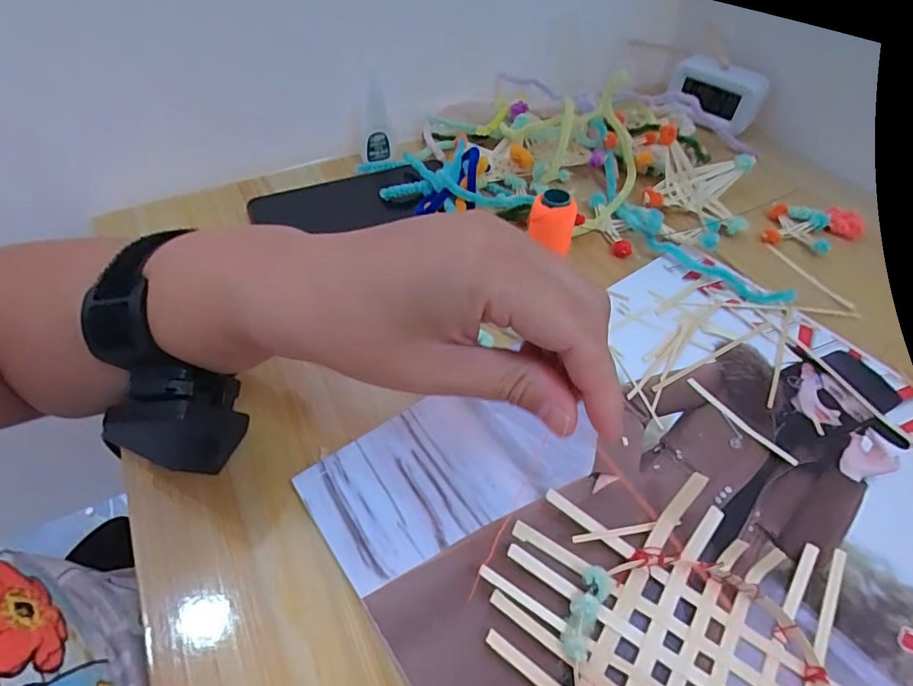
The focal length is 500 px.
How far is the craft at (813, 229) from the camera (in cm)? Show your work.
Endpoints: (766, 228), (862, 235)
True span ≈ 7.7 cm
Apparent span = √((862 − 766)² + (235 − 228)²) = 96 px
Distance from the camera = focal length × true span / apparent span = 500 × 7.7 / 96 = 40.1 cm
